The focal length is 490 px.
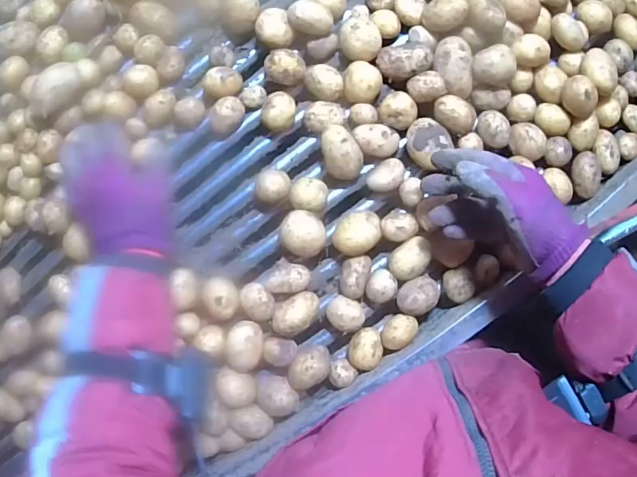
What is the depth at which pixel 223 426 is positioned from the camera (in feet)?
1.74

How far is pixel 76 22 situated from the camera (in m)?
0.47

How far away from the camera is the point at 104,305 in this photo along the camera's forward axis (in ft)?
1.16

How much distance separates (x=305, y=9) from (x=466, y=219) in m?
0.28

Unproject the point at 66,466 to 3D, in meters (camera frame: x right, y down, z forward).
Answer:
(-0.167, 0.155, 0.276)

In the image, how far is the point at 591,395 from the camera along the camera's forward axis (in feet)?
1.11

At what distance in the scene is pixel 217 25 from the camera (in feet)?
1.71

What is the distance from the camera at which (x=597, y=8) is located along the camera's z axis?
472mm

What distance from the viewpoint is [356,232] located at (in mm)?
499

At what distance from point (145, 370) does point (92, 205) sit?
174 mm

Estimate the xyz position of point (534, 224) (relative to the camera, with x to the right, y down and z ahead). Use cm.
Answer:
(17.3, -1.5, 36.5)

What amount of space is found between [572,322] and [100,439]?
0.37 meters

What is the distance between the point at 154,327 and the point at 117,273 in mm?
53

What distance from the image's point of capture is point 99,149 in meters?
0.44

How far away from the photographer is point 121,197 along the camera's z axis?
423 millimetres

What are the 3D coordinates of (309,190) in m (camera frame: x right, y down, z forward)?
(-0.008, -0.050, 0.510)
